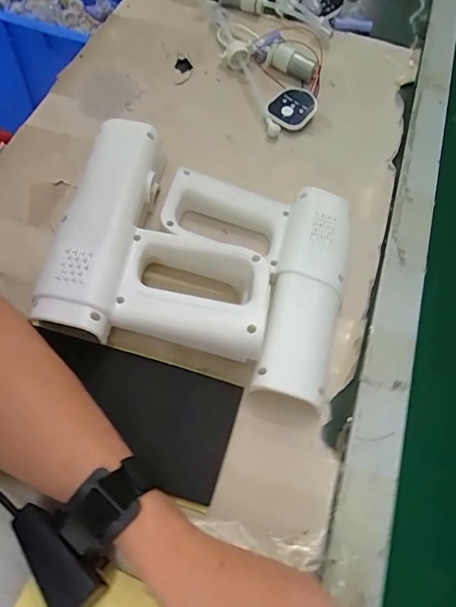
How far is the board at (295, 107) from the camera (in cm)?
50.4
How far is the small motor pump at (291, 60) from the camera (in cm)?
52.6
